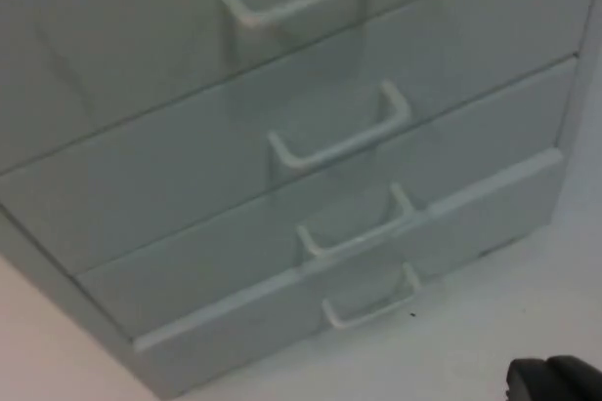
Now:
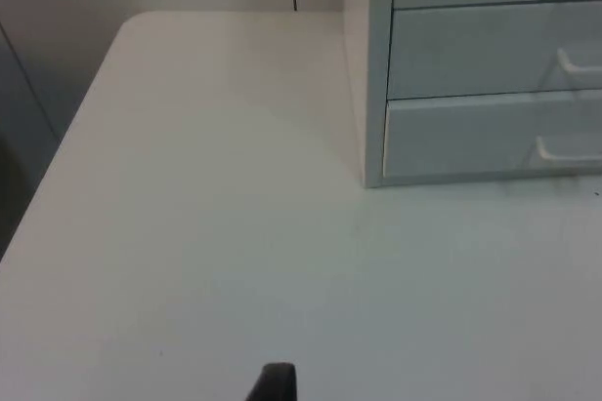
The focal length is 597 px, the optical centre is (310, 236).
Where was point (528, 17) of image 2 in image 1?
[243, 220]
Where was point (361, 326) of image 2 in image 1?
out of view
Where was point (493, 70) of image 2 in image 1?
[234, 271]
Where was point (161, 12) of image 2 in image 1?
out of view
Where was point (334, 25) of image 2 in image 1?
hidden
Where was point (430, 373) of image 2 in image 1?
out of view
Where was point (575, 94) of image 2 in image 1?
[338, 254]
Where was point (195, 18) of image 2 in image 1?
out of view
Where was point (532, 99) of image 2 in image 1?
[294, 275]
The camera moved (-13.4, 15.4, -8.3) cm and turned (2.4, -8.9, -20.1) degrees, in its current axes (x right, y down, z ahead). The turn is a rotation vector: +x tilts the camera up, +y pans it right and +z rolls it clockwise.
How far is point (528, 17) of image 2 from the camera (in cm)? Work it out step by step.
In image 1: (243, 220)
Lens distortion: small
Corrected for the turn = (243, 220) rotated by (-2.4, 8.9, 20.1) degrees = (339, 239)
Parallax in y = 239 − 17 = 222 px
Pixels from centre = 239 − 236 = 3 px
Depth = (focal length × move down − pixels from centre × move ahead) / parallax = (597 × 15.4 − 3 × (-8.3)) / 222 = (9193.8 − (-24.9)) / 222 = 9218.7 / 222 = 41.5 cm
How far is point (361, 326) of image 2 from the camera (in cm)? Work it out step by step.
In image 1: out of view, so can't triangulate
Depth ≈ 45.1 cm
